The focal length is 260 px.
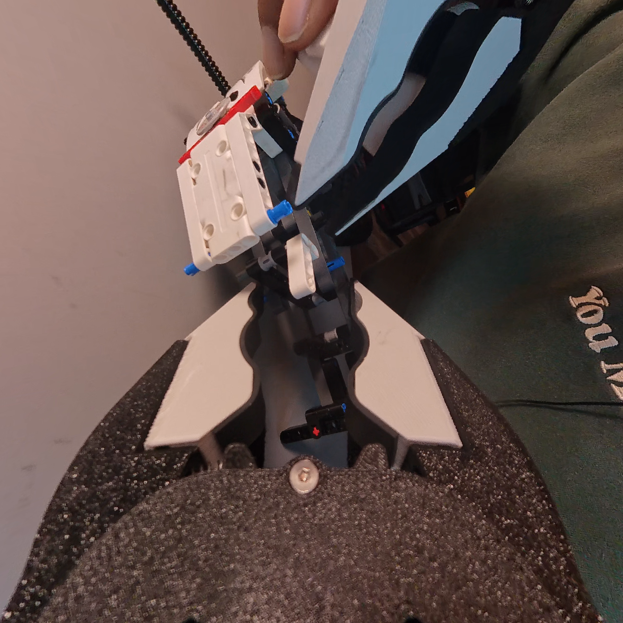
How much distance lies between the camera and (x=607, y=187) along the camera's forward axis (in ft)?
0.564

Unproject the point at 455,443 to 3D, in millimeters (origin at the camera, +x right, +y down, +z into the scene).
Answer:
(34, 31, 62)

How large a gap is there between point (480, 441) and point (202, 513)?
0.062 m

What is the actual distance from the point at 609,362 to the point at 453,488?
173mm

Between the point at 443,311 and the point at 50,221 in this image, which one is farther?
the point at 443,311

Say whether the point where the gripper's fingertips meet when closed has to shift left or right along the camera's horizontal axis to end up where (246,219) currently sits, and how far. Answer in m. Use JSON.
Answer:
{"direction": "left", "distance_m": 0.026}

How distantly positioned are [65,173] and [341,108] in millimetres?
121

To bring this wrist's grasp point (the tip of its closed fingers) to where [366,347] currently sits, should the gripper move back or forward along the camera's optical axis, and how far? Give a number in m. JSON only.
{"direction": "back", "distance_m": 0.058}

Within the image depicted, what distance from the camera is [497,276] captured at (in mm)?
198

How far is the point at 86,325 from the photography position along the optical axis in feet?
0.349

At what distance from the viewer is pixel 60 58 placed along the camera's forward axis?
0.409 ft

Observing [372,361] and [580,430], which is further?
[580,430]

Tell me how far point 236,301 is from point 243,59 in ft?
0.854

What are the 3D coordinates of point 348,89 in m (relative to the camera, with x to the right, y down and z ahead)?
(0.011, -0.068, 0.080)

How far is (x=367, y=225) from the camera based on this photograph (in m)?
0.317

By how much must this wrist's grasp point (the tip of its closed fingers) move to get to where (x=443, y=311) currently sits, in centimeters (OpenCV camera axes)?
(10.6, 1.4, 5.9)

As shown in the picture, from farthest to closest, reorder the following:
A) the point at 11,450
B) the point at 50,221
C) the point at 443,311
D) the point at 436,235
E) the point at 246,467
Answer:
1. the point at 436,235
2. the point at 443,311
3. the point at 50,221
4. the point at 11,450
5. the point at 246,467

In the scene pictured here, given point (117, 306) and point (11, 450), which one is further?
point (117, 306)

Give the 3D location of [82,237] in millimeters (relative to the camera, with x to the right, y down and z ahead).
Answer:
(-99, -32, 113)

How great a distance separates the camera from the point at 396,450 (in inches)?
2.56

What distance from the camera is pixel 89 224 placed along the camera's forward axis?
4.58 inches

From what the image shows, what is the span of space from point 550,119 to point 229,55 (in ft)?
0.903

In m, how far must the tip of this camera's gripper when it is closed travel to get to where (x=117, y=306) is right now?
0.094

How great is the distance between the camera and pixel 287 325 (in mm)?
193

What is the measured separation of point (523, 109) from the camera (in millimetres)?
251

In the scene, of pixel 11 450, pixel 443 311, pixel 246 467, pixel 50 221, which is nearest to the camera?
pixel 246 467

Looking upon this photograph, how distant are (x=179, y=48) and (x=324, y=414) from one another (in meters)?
0.265
